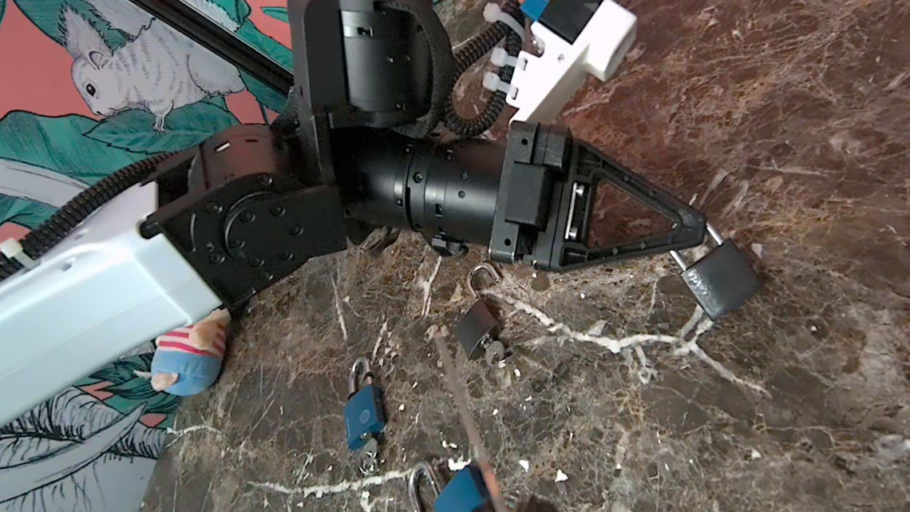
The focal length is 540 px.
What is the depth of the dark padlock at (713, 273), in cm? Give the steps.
True span ≈ 3.2 cm
Edges: (690, 289), (744, 254)
Apparent span = √((744 − 690)² + (289 − 254)²) = 64 px
Depth = focal length × true span / apparent span = 540 × 3.2 / 64 = 27.0 cm
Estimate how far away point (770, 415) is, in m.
0.25
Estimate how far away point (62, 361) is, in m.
0.25
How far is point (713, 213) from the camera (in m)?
0.31
